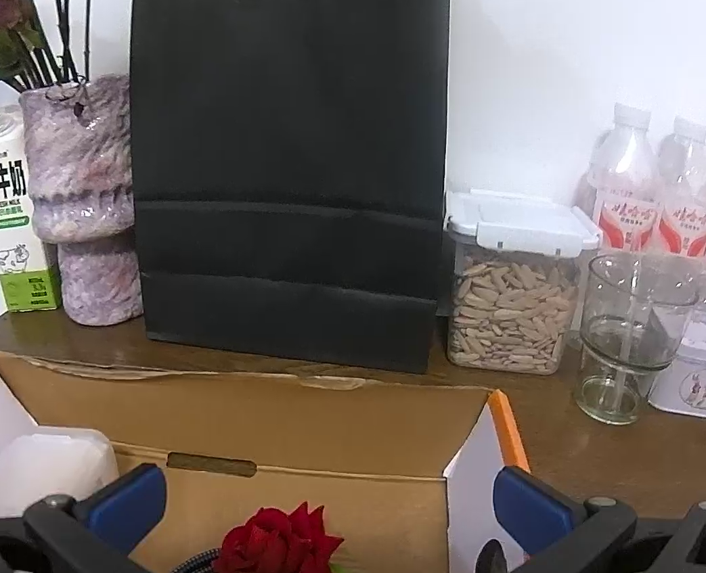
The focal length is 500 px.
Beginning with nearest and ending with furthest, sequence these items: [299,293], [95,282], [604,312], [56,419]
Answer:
[56,419]
[604,312]
[299,293]
[95,282]

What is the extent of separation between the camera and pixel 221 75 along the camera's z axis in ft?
1.145

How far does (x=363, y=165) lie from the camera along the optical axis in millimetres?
352

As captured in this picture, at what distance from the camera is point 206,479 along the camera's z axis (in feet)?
0.916

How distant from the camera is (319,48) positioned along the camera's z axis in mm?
327

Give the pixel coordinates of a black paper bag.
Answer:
[290, 146]

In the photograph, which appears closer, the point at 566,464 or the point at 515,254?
the point at 566,464

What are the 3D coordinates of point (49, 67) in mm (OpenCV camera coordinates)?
(-260, -202, 354)

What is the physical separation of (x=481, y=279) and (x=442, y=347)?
8.4 cm

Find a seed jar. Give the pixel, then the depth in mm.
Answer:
(513,281), 366 mm

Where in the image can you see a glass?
[629, 327]

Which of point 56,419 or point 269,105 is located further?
point 269,105

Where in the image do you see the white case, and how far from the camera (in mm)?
[53,463], 221 mm

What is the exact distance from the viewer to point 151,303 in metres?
0.428

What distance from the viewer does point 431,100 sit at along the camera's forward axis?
0.319 m

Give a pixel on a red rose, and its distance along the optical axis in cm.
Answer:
[279, 558], 18.1 cm

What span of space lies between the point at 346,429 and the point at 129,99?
0.311 meters

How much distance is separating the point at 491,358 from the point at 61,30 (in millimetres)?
451

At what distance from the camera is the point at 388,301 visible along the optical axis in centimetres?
38.5

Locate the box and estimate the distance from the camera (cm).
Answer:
(262,402), 27.0 cm

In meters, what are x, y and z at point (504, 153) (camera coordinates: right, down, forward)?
(0.138, -0.124, 0.437)

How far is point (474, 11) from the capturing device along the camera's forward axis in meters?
0.390

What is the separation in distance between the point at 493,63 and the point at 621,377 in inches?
11.19
